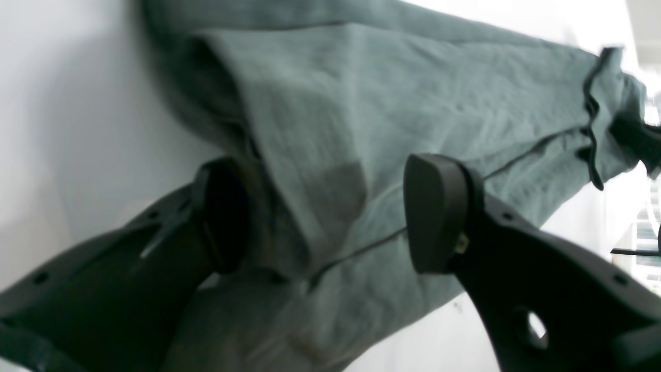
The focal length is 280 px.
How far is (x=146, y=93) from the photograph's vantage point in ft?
0.316

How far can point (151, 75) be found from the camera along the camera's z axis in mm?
94

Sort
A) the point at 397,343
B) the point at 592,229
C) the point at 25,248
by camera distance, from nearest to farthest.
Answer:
the point at 25,248, the point at 397,343, the point at 592,229

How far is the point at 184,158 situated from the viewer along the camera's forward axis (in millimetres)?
99

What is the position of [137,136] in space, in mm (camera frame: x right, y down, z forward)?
(-70, -19, 98)

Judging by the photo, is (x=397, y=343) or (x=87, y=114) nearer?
(x=87, y=114)

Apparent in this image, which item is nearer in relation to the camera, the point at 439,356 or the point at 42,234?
the point at 42,234

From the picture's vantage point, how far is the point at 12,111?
0.263ft

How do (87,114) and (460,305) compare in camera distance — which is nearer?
(87,114)

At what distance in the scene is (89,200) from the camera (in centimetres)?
9.1

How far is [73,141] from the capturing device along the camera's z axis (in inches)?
3.47

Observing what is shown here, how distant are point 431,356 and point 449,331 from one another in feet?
0.074

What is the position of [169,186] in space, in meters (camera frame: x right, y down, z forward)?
(-0.062, -0.001, 0.103)

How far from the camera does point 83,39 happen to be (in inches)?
3.50

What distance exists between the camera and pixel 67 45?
8.7 cm

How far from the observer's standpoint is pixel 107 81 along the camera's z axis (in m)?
0.093

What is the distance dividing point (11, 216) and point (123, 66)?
5.7 cm

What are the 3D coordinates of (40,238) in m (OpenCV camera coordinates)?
(-0.091, 0.015, 0.084)

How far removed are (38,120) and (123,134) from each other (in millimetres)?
21

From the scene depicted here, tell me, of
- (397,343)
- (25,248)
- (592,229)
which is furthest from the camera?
(592,229)

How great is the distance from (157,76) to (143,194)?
41mm

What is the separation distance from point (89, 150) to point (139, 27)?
0.046m
